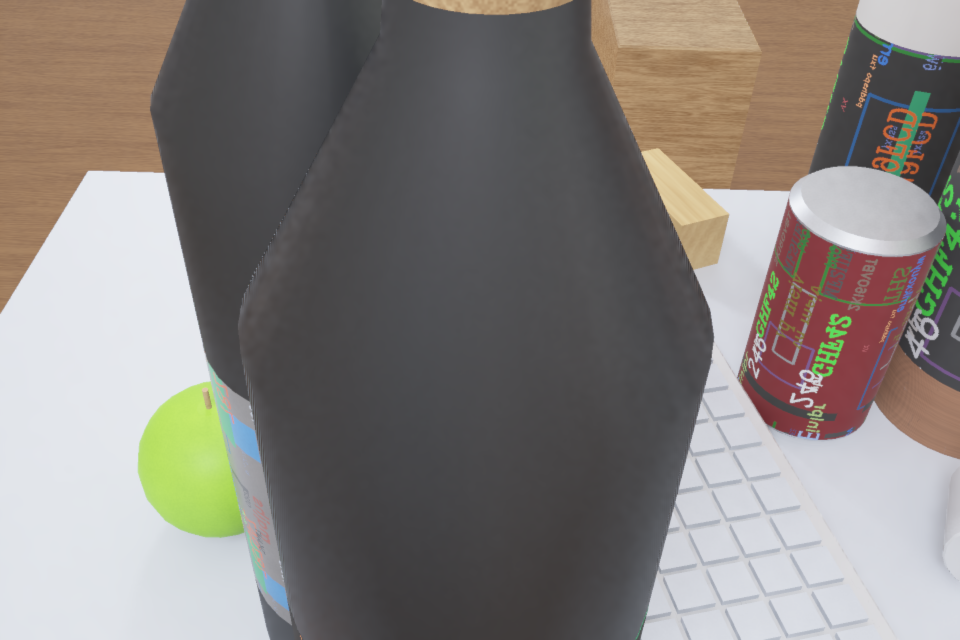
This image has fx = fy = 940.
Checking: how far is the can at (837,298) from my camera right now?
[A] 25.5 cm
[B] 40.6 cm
[B]
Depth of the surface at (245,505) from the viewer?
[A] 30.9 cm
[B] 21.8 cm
[A]
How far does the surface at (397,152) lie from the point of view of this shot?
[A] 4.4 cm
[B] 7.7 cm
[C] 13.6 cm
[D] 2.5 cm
[C]
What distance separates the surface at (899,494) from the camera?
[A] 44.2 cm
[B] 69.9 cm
[A]
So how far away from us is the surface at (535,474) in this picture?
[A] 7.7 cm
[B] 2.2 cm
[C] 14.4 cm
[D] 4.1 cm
[C]
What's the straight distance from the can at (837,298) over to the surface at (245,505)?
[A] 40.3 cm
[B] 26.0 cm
[B]
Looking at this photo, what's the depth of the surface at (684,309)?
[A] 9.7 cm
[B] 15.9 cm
[B]
